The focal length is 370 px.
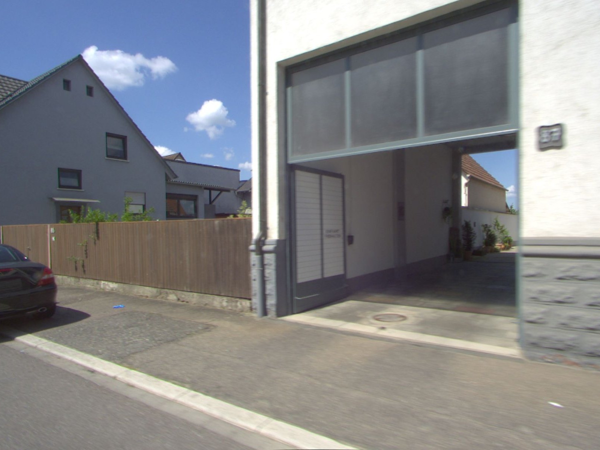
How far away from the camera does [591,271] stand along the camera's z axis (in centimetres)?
351

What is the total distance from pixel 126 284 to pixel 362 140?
6.45m

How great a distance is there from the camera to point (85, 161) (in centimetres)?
1908

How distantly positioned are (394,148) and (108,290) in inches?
294

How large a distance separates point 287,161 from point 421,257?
6.73m

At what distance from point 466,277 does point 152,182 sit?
59.6 feet

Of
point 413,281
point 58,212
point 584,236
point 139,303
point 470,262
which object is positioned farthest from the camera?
point 58,212

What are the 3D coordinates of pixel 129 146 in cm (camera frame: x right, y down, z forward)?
(-936, -419, 2089)

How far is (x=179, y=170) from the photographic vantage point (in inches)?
1323

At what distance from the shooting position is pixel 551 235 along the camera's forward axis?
12.6 feet

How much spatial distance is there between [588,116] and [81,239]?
10.7 meters

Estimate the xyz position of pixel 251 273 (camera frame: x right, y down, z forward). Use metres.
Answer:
(-0.83, 0.82, 6.41)

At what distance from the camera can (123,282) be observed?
28.7ft

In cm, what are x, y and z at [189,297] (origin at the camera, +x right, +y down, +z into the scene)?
(-216, 138, 731)

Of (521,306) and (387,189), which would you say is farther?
(387,189)

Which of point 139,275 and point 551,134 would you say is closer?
point 551,134

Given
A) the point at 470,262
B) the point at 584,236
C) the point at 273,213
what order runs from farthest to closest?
the point at 470,262 → the point at 273,213 → the point at 584,236

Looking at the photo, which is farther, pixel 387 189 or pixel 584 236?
pixel 387 189

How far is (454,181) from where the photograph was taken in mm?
13473

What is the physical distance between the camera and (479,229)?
16.7 m

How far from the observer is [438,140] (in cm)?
472

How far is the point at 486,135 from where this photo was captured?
4387 millimetres

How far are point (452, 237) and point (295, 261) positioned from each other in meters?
8.97
